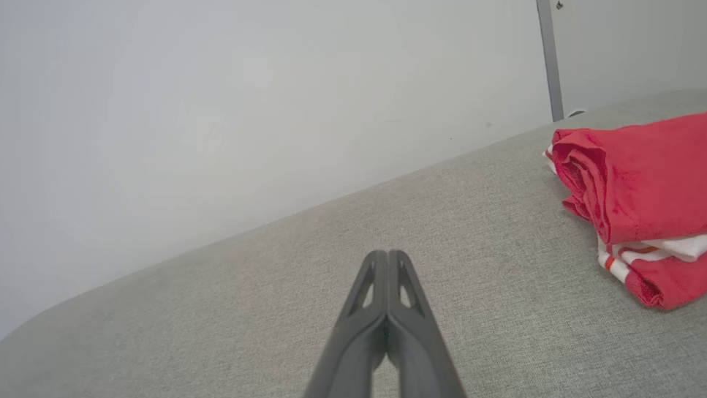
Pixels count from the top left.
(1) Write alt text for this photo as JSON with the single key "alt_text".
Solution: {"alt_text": "Gripper above a gray textured surface, with folded red and white fabric at the right edge"}
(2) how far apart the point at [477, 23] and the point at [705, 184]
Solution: about 0.41 meters
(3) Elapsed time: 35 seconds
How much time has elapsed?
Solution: 35 seconds have elapsed.
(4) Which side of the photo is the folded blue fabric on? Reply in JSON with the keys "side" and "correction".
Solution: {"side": "right", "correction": "The folded fabric is red and white, not blue."}
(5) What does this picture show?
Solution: A gray gripper points out over a gray, fabric-like surface with folded red and white cloth on the right and a pale wall behind.
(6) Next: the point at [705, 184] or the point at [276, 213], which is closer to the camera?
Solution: the point at [705, 184]
